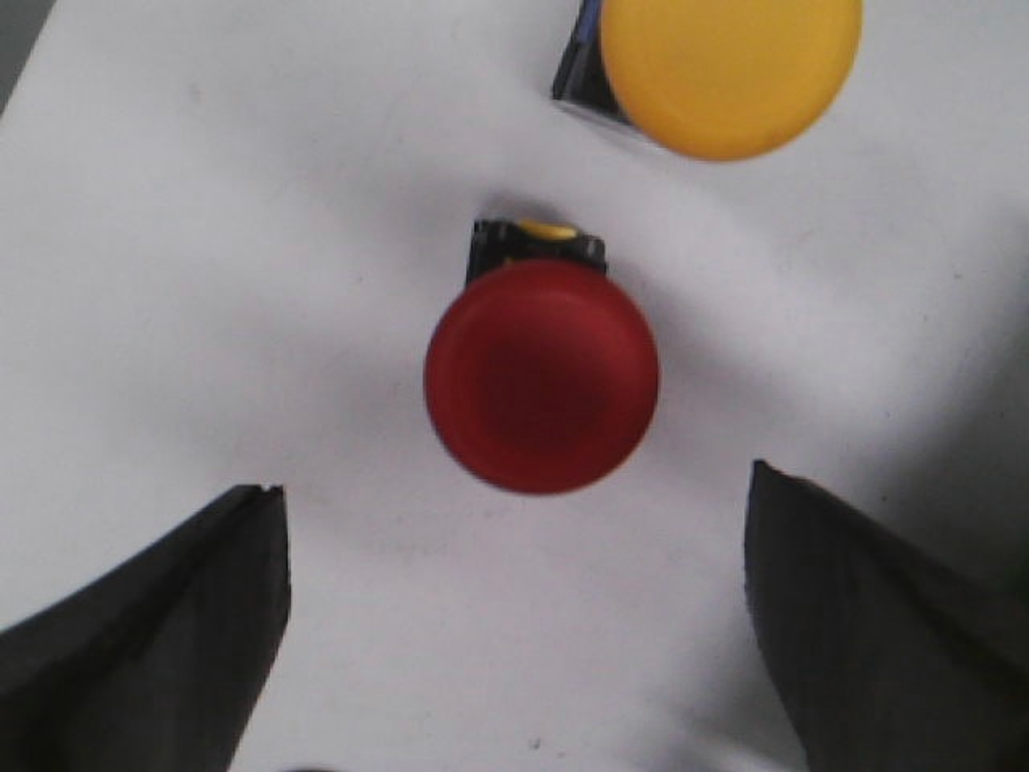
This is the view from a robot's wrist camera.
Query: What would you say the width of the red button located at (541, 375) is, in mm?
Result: 38
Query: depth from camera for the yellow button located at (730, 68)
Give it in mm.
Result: 118
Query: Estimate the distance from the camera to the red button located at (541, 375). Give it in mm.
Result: 128
